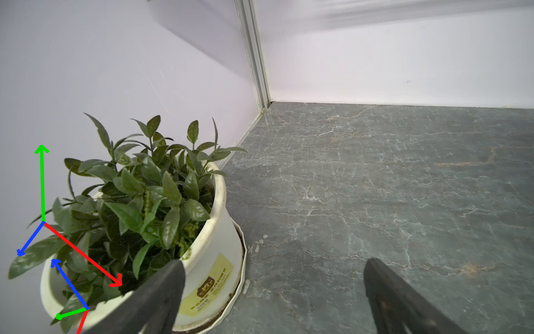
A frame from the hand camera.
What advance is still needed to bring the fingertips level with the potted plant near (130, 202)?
0.056 metres
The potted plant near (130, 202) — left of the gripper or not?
yes
